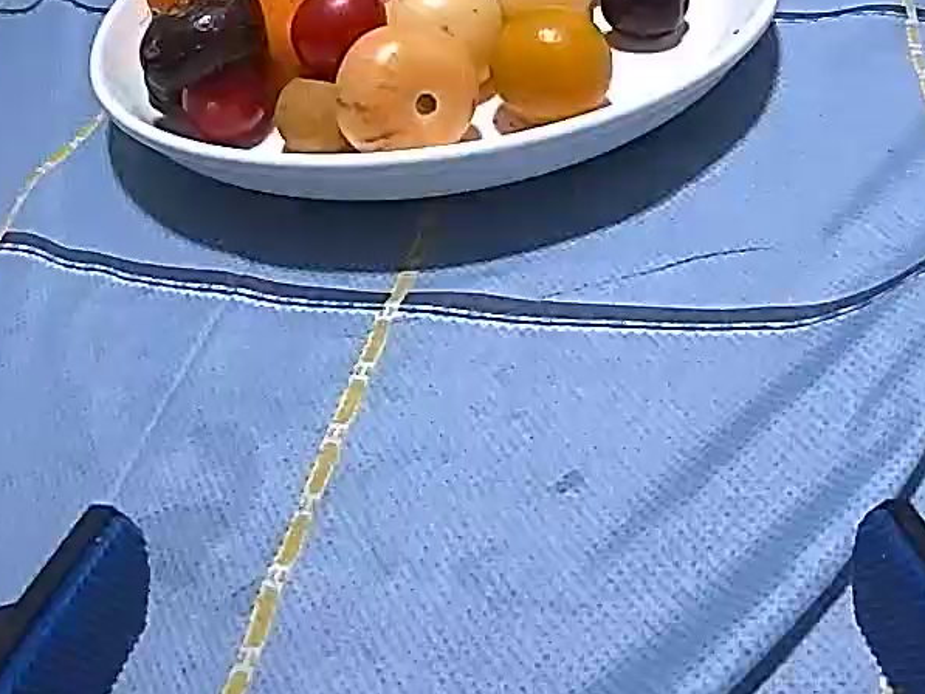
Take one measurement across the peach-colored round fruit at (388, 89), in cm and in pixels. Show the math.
Physical size ≈ 4.1 cm
Endpoints: (336, 89), (476, 89)
Size in pixels = 476 - 336 = 140 px
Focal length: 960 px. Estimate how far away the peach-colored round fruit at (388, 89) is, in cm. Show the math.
Distance from the camera = focal length × physical size / size in pixels = 960 × 4.1 / 140 = 28.1 cm
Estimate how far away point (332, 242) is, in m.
0.281
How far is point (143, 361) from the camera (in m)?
0.253
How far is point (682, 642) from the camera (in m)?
0.172
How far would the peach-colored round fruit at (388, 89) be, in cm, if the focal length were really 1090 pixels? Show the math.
Distance from the camera = focal length × physical size / size in pixels = 1090 × 4.1 / 140 = 31.9 cm
